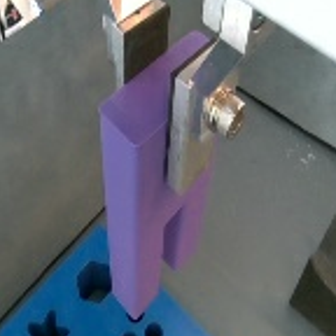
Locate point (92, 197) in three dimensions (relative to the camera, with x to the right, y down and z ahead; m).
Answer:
(-0.106, 0.031, 0.502)

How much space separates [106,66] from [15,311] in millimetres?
279

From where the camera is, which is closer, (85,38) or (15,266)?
(15,266)

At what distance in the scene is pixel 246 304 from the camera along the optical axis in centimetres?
44.8

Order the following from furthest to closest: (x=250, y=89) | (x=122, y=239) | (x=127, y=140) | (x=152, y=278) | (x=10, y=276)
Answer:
1. (x=250, y=89)
2. (x=10, y=276)
3. (x=152, y=278)
4. (x=122, y=239)
5. (x=127, y=140)

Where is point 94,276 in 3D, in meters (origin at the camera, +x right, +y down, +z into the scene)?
(-0.088, 0.098, 0.426)

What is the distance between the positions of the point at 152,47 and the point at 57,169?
0.355 metres

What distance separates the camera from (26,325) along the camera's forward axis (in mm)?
367

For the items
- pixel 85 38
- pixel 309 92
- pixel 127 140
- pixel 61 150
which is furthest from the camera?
pixel 309 92

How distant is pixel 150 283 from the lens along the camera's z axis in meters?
0.191

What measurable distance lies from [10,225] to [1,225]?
0.037ft

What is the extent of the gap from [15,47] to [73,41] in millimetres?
81

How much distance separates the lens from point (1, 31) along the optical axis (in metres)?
0.553

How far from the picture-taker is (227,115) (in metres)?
0.117

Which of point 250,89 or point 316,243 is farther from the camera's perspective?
point 250,89

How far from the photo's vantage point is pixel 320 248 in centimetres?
48.9

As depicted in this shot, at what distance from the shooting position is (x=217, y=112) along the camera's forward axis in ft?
0.388

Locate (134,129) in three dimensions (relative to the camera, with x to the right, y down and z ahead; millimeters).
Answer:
(-12, -10, 130)

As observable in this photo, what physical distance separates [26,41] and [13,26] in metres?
0.138

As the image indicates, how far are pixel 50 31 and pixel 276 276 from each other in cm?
37.7

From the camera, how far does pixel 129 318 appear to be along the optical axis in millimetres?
385

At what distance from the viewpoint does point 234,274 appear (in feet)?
1.545

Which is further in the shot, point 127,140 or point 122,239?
point 122,239
